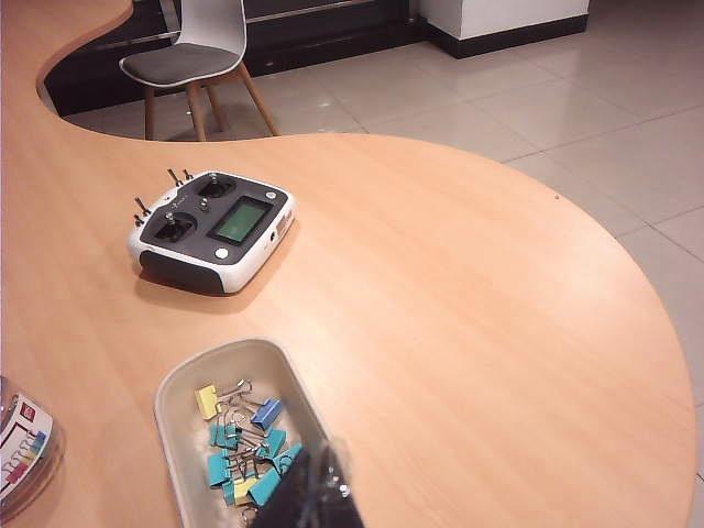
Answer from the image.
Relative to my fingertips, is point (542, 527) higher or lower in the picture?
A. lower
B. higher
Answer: A
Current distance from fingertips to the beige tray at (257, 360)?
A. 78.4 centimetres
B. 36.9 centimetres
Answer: B
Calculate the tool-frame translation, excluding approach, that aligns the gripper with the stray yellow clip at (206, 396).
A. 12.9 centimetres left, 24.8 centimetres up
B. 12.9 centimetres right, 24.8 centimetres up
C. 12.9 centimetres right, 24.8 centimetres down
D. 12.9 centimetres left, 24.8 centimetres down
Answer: D
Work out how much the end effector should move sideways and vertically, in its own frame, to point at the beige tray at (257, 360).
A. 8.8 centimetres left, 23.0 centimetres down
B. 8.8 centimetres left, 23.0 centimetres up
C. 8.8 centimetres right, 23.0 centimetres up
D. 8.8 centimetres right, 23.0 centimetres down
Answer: A
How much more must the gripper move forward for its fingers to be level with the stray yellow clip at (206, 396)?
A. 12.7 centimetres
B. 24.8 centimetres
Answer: B
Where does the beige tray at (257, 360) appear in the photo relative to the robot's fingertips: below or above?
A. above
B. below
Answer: A
